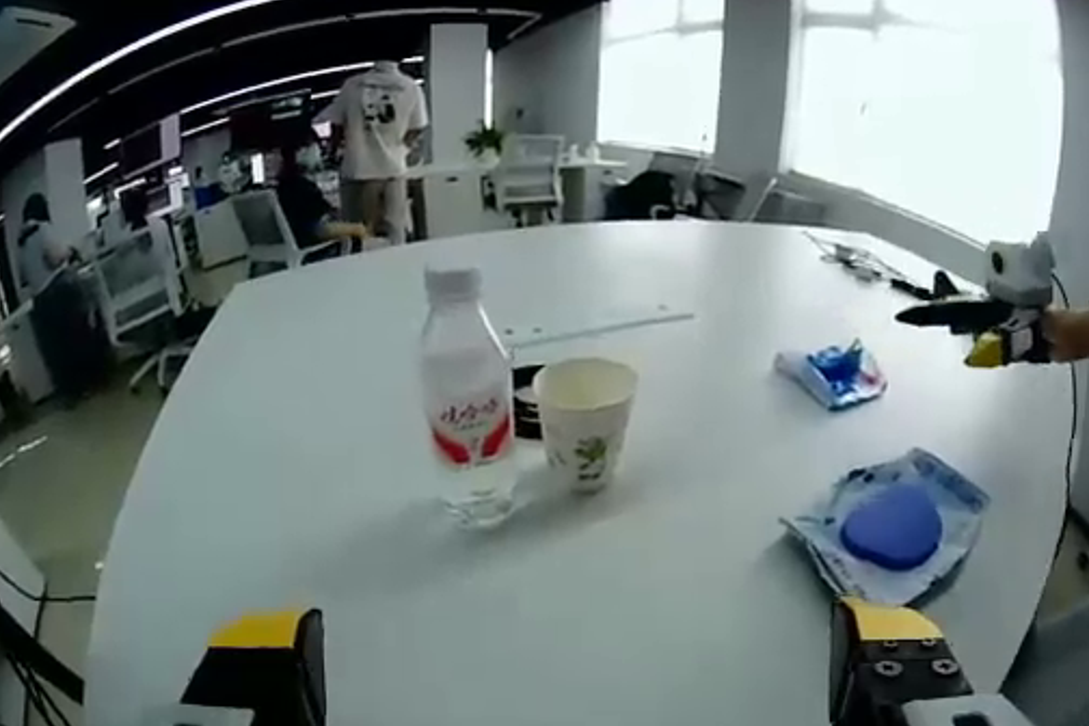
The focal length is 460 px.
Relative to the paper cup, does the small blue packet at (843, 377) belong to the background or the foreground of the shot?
the background
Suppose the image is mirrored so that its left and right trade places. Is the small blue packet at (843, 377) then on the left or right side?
left
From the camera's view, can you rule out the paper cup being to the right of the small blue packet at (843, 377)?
yes
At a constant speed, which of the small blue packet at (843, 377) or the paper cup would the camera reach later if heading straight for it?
the small blue packet
